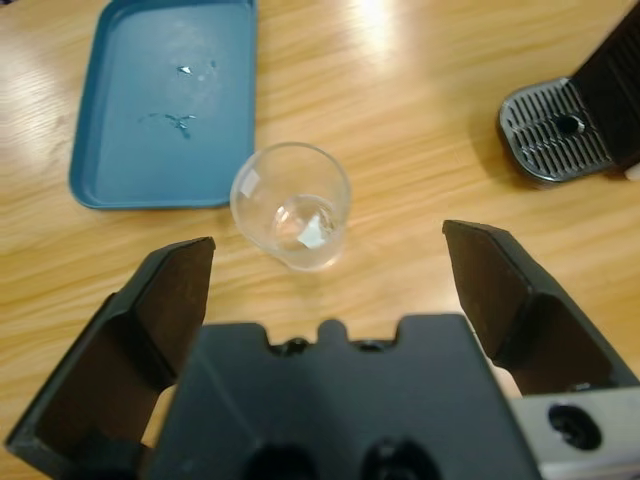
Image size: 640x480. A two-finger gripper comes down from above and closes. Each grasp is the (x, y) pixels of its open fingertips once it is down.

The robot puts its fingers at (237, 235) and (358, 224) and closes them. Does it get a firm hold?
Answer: Yes

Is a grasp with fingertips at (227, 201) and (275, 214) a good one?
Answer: Yes

